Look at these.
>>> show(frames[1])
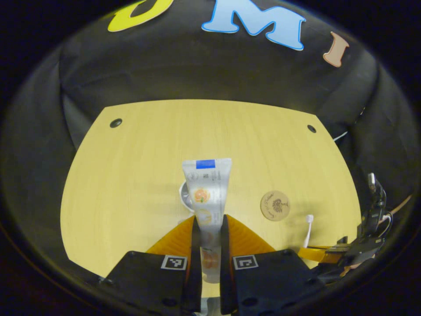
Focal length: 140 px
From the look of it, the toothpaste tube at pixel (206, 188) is 4 in from the camera.
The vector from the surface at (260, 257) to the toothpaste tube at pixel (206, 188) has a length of 3 in.
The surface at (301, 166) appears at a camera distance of 16 in.
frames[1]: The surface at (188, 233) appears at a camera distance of 4 in.
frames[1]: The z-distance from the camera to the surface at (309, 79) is 16 in.
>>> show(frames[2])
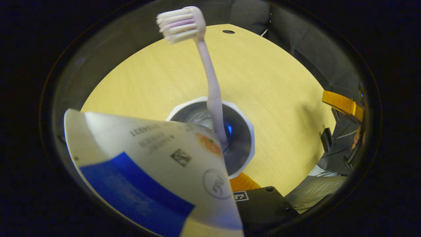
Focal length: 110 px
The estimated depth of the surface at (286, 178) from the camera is 7 in.
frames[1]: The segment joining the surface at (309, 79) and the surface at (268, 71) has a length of 8 in.
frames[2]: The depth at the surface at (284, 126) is 8 in.
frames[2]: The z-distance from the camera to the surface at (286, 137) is 8 in.
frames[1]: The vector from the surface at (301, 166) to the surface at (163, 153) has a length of 18 in.
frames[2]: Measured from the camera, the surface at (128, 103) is 8 in away.
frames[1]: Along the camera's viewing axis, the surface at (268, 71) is 16 in out.
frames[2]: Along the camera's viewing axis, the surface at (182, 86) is 9 in out.
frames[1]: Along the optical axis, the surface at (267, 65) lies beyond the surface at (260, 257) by 13 in.
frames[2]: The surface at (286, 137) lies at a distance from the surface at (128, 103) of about 16 in.
